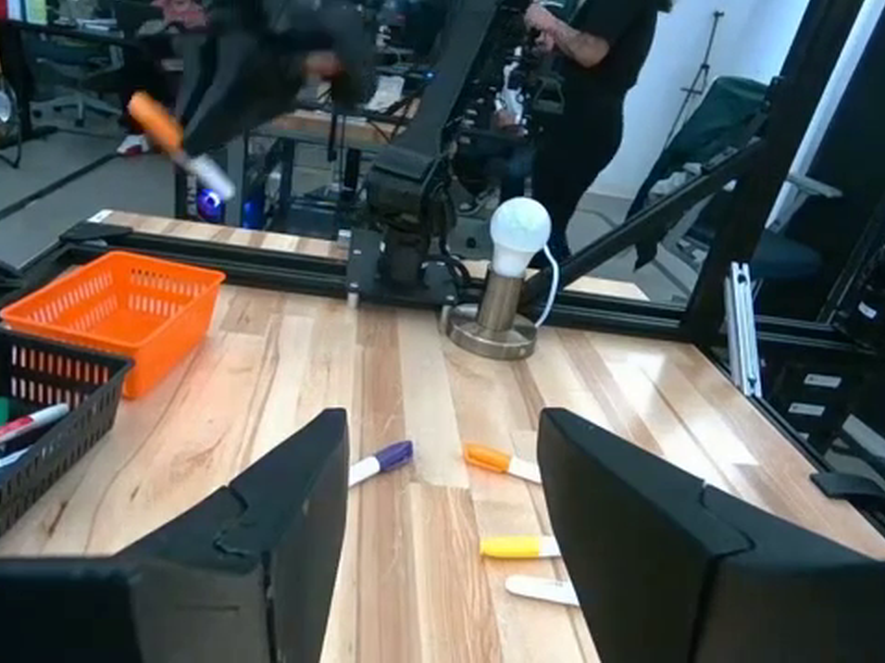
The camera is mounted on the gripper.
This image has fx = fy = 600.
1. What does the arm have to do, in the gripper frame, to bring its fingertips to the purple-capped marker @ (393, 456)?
The TCP reaches the purple-capped marker @ (393, 456) after a tool-frame translation of 0.012 m left, 0.173 m down and 0.278 m forward.
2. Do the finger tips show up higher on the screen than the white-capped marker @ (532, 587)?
Yes.
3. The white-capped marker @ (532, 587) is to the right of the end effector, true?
Yes.
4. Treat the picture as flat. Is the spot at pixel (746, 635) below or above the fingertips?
The spot at pixel (746, 635) appears below the fingertips in the picture.
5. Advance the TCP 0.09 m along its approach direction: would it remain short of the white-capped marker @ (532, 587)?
Yes.
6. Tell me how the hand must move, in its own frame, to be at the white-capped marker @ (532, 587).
Measured from the fingertips in the tool frame, the white-capped marker @ (532, 587) lies 0.070 m right, 0.205 m down and 0.184 m forward.
